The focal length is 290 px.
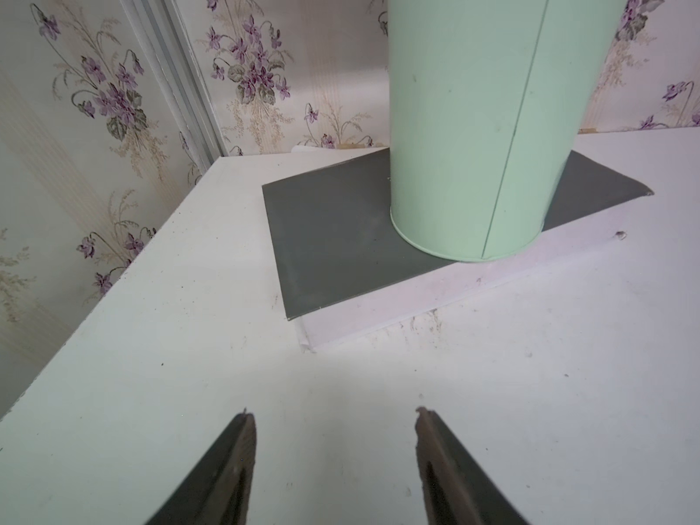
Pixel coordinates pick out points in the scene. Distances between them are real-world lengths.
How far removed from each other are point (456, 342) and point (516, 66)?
14.8 cm

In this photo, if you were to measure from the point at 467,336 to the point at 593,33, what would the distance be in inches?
6.16

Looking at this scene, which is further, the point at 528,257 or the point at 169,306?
the point at 169,306

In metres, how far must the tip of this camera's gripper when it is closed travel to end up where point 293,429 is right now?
0.094

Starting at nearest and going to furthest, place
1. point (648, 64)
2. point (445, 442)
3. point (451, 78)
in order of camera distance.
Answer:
point (445, 442)
point (451, 78)
point (648, 64)

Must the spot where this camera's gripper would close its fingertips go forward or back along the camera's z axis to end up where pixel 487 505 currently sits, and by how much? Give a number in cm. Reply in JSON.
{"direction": "back", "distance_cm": 3.4}

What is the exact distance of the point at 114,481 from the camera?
164 mm

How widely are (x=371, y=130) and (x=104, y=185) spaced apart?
13.59 inches

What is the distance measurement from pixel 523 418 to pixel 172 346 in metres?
0.240

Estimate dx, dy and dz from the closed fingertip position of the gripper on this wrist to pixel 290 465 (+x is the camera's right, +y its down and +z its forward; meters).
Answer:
(-0.029, 0.055, 0.066)

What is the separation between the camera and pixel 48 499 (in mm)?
161

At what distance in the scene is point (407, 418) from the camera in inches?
6.77

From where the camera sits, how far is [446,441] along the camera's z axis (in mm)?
80

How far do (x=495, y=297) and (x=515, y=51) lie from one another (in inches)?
5.97

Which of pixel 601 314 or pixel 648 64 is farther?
pixel 648 64

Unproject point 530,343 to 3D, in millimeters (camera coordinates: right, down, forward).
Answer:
(115, 48, 195)

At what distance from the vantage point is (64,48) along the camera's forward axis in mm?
277

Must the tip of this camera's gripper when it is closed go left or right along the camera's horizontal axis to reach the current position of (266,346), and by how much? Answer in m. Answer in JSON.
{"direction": "left", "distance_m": 0.057}

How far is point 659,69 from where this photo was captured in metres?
0.361

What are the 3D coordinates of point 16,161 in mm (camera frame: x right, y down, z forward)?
(-290, -82, 241)

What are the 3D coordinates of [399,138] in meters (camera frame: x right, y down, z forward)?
(0.028, -0.067, 0.170)

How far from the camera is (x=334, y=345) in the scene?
20.7 cm

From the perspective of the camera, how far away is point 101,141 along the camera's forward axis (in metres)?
0.313

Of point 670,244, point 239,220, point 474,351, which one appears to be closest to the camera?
point 474,351

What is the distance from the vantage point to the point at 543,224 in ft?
0.688

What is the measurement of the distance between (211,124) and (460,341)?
1.527ft

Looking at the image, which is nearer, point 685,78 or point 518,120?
point 518,120
